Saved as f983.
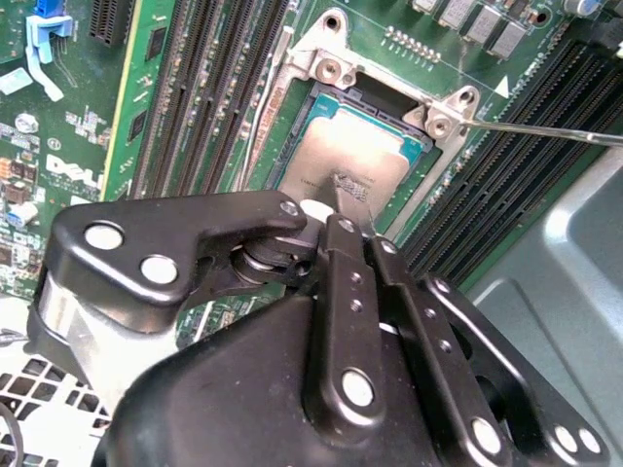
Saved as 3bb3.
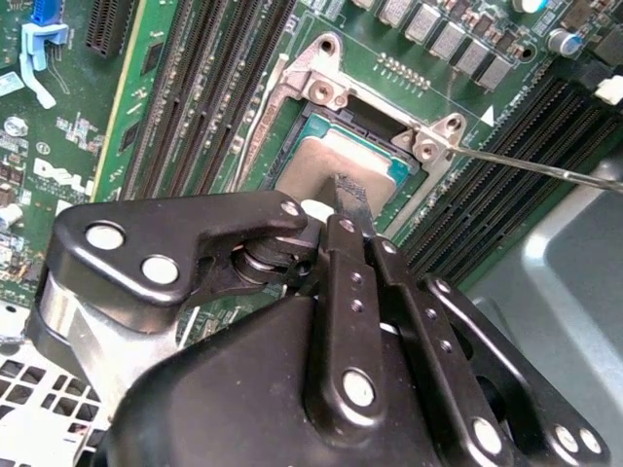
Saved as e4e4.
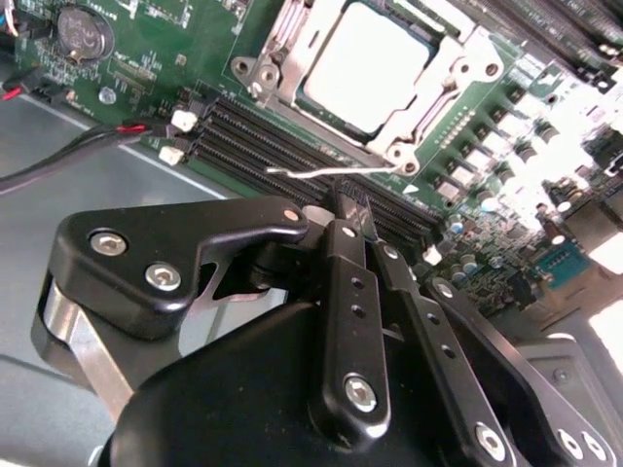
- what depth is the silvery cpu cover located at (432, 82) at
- Approx. 163mm.
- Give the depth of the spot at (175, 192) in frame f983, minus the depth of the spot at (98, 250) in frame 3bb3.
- 98mm.
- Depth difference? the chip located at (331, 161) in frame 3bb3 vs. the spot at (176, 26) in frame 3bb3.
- Approx. 21mm.
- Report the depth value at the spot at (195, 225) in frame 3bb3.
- Approx. 85mm.
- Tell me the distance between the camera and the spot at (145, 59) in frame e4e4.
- Approx. 175mm.
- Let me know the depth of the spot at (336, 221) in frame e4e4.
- Approx. 126mm.
